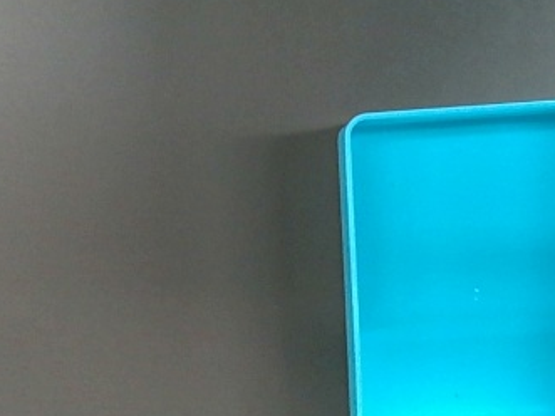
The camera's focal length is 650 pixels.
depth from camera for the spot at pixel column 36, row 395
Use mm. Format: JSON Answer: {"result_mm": 560}
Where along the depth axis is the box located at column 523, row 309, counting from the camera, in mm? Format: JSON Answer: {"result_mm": 572}
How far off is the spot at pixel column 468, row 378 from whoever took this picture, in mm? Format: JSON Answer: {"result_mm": 578}
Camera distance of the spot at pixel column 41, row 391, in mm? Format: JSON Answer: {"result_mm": 559}
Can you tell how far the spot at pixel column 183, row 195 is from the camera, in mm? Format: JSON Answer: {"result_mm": 541}
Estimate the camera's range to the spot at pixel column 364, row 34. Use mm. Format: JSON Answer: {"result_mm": 529}
